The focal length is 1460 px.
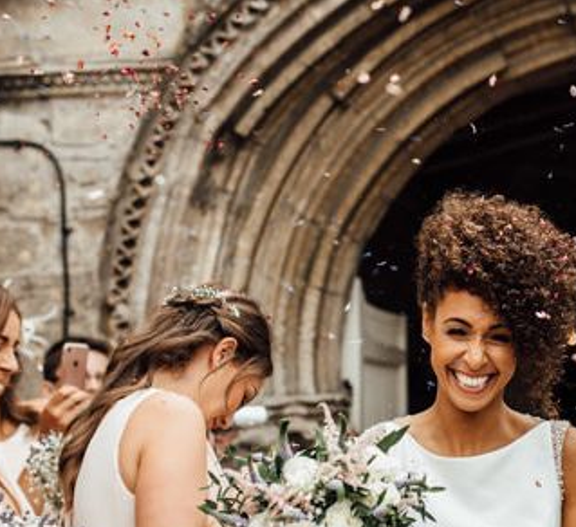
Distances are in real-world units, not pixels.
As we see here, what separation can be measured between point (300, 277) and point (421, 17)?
5.40 feet

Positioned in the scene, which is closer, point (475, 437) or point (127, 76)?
point (475, 437)

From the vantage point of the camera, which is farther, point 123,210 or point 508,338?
point 123,210

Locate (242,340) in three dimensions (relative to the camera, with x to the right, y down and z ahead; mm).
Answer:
(-112, 189, 3594)

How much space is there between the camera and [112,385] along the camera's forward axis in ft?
11.6

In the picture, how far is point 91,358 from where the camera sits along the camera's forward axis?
6.34 metres

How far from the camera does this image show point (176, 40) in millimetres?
8225

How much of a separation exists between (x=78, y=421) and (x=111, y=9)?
16.9 ft

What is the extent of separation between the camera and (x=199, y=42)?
8172 millimetres

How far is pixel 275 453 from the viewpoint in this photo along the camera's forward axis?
3.21 m

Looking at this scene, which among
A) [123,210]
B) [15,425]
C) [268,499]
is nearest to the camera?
[268,499]

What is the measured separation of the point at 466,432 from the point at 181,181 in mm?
4967

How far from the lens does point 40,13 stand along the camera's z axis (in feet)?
28.0

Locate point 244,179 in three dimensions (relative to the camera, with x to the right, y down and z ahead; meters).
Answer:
(-0.25, -0.48, 8.40)

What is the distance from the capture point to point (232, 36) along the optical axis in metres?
8.15

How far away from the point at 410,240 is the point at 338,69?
427 cm

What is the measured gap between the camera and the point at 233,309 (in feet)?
11.8

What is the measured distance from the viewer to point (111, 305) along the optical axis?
808 cm

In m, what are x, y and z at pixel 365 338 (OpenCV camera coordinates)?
(0.53, 0.51, 9.95)

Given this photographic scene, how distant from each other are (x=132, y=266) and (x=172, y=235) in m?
0.28

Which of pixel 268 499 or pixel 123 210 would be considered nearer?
pixel 268 499

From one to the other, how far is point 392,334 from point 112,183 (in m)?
3.39

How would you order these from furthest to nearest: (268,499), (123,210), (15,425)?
1. (123,210)
2. (15,425)
3. (268,499)
